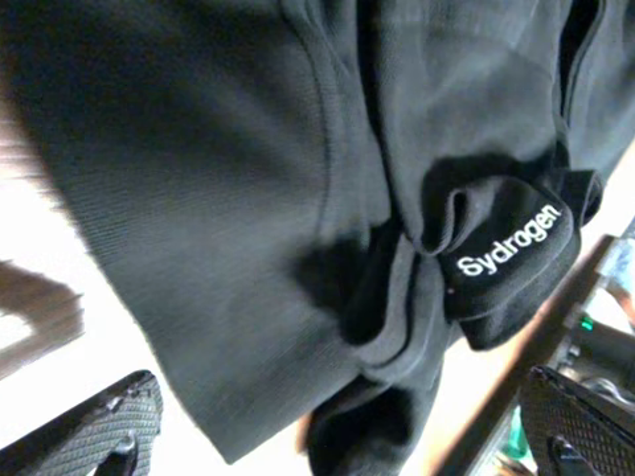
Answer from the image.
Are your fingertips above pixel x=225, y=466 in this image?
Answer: yes
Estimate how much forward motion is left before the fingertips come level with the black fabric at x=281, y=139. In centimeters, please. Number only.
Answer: 4.7
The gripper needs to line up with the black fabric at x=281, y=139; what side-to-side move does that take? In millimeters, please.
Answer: 16 left
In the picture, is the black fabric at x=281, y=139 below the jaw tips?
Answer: no
